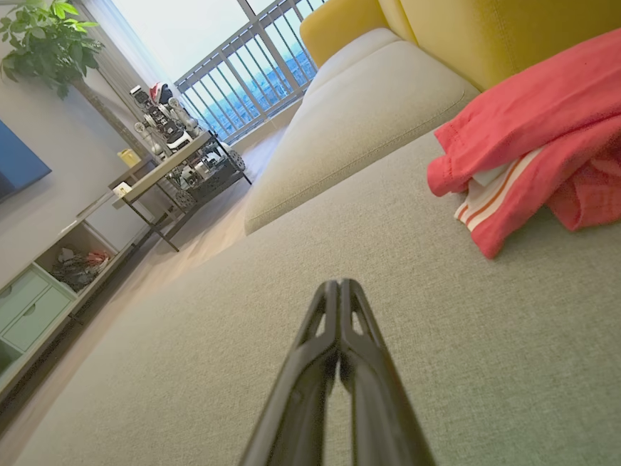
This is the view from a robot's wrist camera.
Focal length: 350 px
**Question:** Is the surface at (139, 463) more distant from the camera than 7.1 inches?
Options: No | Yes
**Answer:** Yes

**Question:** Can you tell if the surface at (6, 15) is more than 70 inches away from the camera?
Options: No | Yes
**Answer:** Yes

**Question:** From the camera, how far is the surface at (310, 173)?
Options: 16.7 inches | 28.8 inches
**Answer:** 28.8 inches

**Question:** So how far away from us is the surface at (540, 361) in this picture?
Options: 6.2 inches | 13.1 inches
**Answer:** 6.2 inches

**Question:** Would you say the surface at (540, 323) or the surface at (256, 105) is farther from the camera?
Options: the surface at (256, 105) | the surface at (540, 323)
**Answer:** the surface at (256, 105)

